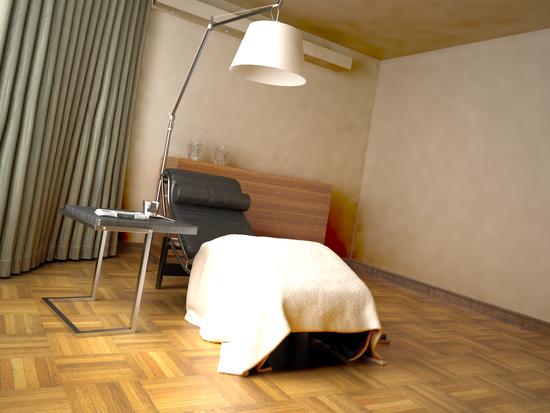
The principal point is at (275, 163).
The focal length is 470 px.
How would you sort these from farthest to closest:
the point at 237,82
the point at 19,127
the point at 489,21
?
the point at 237,82, the point at 489,21, the point at 19,127

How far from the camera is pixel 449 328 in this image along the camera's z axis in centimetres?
333

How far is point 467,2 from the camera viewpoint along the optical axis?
3.78 metres

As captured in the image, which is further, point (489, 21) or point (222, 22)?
point (489, 21)

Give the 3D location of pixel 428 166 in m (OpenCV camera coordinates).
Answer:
(1.57, 0.03, 4.84)

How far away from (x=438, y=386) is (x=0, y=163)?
257cm

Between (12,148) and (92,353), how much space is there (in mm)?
1378

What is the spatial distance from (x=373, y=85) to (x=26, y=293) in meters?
4.29

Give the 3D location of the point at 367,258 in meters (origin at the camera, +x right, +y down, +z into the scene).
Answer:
(1.04, 1.07, 5.35)

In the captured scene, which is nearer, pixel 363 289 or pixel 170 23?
pixel 363 289

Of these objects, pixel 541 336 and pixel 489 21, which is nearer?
pixel 541 336

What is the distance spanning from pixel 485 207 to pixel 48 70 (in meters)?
3.66

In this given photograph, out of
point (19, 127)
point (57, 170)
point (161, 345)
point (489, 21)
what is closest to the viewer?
point (161, 345)

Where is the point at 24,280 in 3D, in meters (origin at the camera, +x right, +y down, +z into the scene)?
(-1.49, 0.69, 2.82)

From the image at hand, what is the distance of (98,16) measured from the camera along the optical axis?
3340 mm

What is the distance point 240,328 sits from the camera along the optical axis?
222cm

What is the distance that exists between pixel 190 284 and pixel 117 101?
1.79 meters

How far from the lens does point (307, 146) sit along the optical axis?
5.18 metres

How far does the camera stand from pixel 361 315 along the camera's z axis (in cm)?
223

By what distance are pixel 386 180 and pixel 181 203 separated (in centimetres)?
281

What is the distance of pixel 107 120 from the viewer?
3.65 metres

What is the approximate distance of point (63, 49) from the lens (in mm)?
3018

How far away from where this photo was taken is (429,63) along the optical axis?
199 inches
